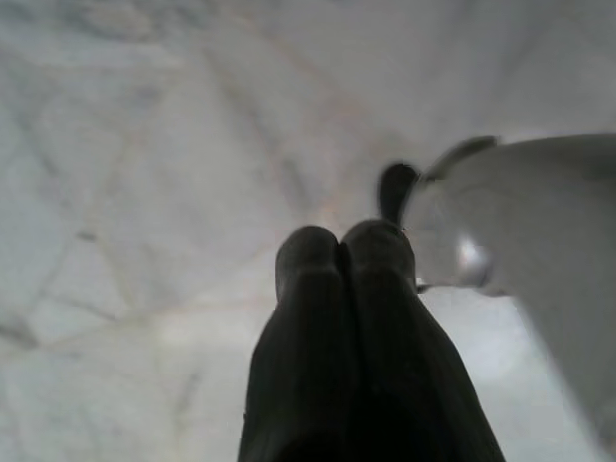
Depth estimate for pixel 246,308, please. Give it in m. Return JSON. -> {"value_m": 0.634}
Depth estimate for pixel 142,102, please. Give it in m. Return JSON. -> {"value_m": 0.610}
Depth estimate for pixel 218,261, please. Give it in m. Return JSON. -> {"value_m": 0.628}
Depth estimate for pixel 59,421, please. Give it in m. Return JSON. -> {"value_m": 0.759}
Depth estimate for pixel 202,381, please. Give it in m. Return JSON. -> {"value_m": 0.664}
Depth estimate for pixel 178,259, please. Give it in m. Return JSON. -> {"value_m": 0.636}
